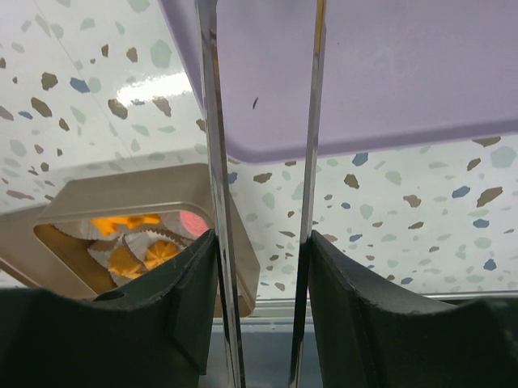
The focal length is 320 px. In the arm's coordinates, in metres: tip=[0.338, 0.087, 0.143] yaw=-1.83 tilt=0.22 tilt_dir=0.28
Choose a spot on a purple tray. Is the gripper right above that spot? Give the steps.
Purple tray: pixel (422, 72)
Spot straight below the gripper: (283, 115)
Gap right in the picture ≈ 0.095 m
Gap up in the picture ≈ 0.037 m
Picture right, in the arm's axes = (cos(yaw), sin(yaw)) = (cos(-1.83), sin(-1.83)) = (-0.256, -0.967)
Picture up, in the arm's axes = (-sin(yaw), cos(yaw)) = (0.967, -0.256)
Move = gap right * picture right + gap up * picture up = 0.095 * (-0.256, -0.967) + 0.037 * (0.967, -0.256) = (0.011, -0.101) m
Goal = tip + move = (0.338, 0.087) + (0.011, -0.101) = (0.349, -0.014) m
Distance to move = sqrt(0.011^2 + (-0.101)^2) = 0.102 m
Lined up (within 0.02 m)? 0.102 >= 0.02, so no
